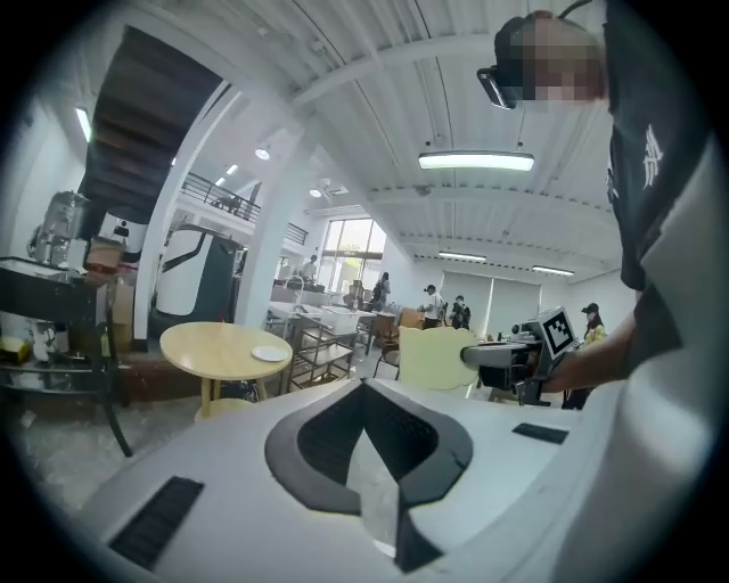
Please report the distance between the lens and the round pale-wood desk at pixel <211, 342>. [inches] 23.0
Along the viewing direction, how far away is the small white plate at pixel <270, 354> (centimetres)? 65.7
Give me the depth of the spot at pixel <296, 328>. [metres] 1.401
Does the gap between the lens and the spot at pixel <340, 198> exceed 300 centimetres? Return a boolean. true
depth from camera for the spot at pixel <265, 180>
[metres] 5.888
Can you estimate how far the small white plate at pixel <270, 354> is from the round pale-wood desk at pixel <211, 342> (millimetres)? 273
